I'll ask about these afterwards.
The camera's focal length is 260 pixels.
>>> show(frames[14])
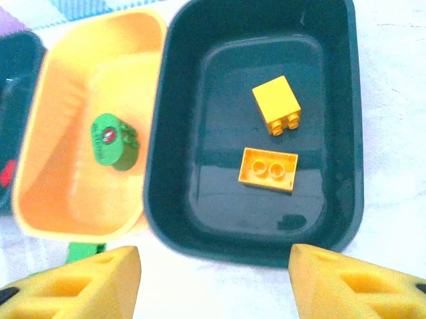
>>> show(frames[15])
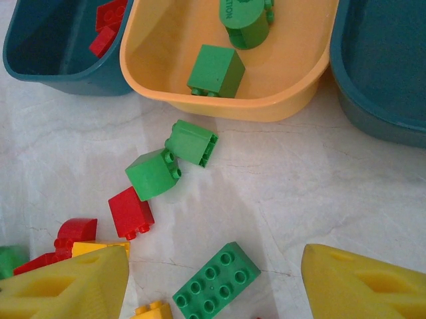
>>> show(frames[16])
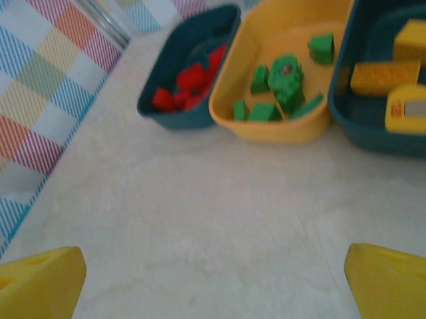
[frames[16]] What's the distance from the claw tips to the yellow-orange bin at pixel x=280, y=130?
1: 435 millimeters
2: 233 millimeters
2
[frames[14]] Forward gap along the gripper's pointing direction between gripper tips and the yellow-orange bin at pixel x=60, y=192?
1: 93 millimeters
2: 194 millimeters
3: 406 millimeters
2
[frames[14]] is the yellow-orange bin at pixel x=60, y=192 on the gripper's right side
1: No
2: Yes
1
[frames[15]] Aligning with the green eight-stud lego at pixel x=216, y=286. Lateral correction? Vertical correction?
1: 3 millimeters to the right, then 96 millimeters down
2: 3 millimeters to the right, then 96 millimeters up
1
